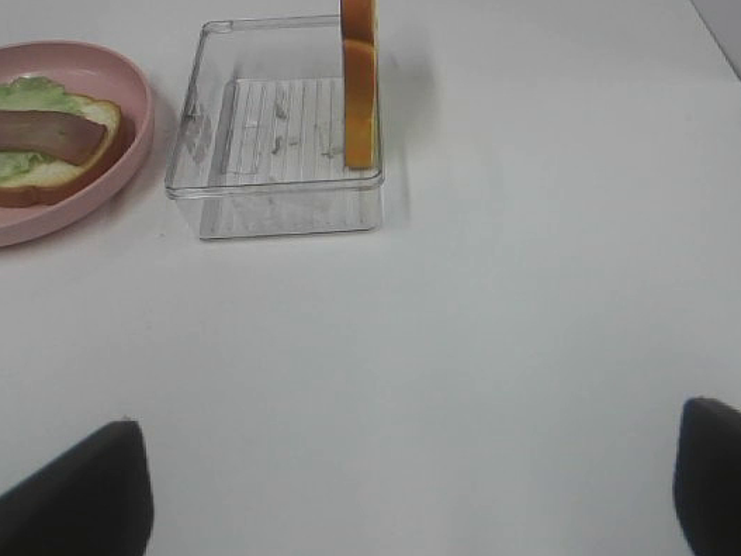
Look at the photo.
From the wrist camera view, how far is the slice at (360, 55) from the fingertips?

346 mm

